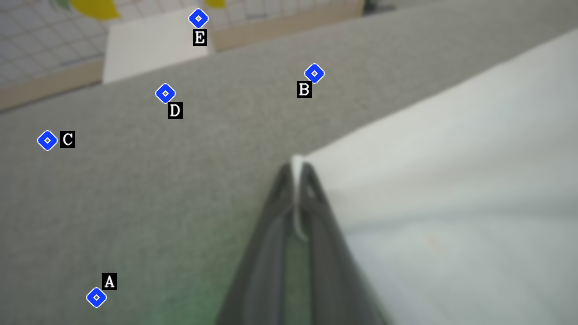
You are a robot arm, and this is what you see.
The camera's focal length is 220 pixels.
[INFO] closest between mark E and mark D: mark D
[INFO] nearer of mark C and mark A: mark A
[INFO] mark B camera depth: 12 centimetres
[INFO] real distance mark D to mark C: 7 centimetres
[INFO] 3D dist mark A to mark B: 13 centimetres
